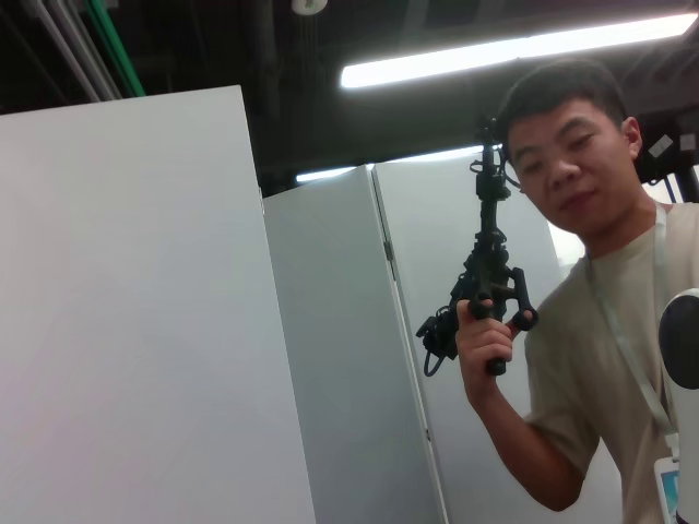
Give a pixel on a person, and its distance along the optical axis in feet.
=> (584, 284), 3.1 feet
